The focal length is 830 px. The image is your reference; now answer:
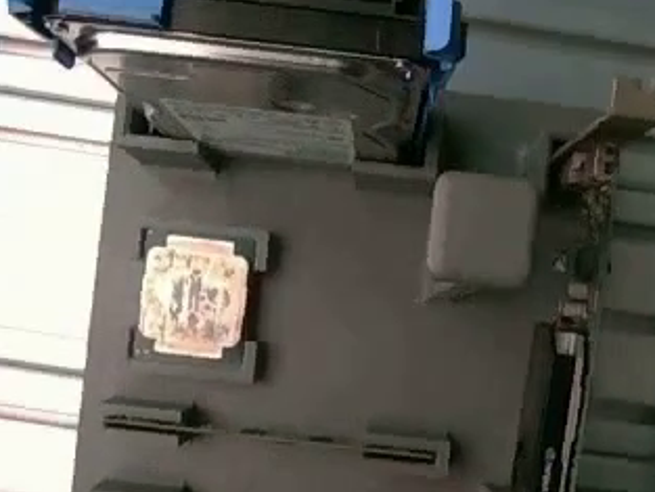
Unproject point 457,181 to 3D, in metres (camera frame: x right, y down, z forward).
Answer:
(0.035, -0.017, 0.222)

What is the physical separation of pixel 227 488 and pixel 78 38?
0.665ft

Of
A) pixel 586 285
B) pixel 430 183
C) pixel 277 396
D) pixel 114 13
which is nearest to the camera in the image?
pixel 114 13

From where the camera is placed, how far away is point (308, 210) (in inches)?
14.19

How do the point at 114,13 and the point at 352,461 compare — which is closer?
the point at 114,13

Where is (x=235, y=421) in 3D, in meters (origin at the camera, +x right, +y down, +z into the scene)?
(-0.039, 0.076, 0.355)

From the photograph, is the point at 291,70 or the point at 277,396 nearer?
the point at 291,70

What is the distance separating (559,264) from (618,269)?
35mm

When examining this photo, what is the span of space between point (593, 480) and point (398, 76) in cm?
21.8

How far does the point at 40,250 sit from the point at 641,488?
28.7 cm

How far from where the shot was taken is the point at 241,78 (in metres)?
0.24

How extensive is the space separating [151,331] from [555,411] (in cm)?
16.8

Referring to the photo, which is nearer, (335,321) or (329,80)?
(329,80)

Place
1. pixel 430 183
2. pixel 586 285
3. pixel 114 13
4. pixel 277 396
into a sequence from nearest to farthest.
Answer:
1. pixel 114 13
2. pixel 586 285
3. pixel 430 183
4. pixel 277 396

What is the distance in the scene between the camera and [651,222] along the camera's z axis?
1.179ft

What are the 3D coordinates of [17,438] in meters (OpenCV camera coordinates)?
(-0.136, 0.085, 0.368)

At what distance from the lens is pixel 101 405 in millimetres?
337

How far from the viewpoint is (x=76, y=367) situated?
1.209 ft

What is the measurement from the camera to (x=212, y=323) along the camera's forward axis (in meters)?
0.35

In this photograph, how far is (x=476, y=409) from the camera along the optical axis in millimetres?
347

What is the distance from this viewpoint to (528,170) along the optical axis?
0.34 metres

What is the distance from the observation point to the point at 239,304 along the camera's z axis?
0.35 m

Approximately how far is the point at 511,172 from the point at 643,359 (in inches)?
4.00
